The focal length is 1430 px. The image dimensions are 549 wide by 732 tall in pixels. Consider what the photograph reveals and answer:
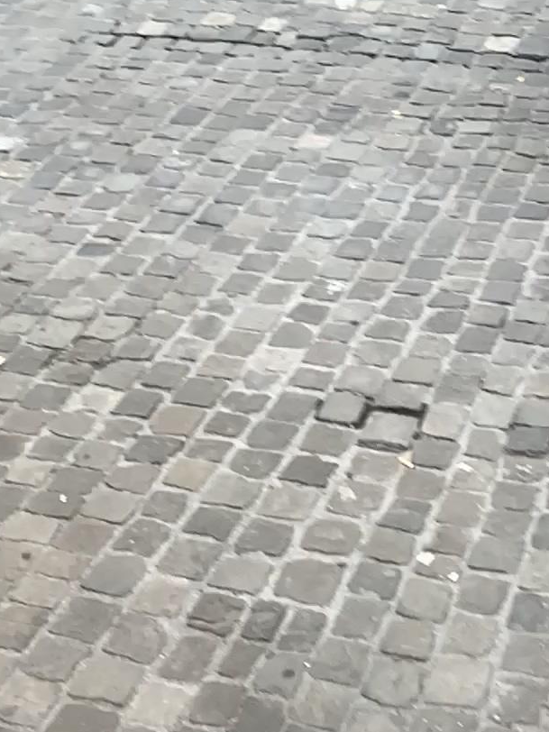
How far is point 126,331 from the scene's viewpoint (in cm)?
330

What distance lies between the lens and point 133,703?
2.36 metres

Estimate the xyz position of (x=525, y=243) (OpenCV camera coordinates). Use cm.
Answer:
(62, -30, 348)

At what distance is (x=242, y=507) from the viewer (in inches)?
108

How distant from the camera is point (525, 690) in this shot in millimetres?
2301

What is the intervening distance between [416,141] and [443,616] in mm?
1883

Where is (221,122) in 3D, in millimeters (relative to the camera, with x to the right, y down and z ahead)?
(-153, -715, 4237)

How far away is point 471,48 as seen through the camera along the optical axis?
4.55 m

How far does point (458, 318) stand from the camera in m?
3.23

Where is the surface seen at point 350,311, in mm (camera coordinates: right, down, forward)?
(174, -126, 3299)

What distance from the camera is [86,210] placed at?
3827mm

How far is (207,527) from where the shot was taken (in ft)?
8.90

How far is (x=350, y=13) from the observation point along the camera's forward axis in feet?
16.0
